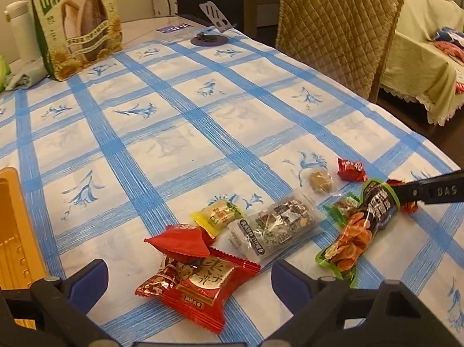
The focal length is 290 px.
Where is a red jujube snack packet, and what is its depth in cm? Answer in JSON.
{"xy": [185, 244], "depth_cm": 21.0}
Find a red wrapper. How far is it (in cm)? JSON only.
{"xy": [349, 171], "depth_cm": 28.2}
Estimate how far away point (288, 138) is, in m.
0.347
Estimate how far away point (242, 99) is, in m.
0.416
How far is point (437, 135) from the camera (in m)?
1.367
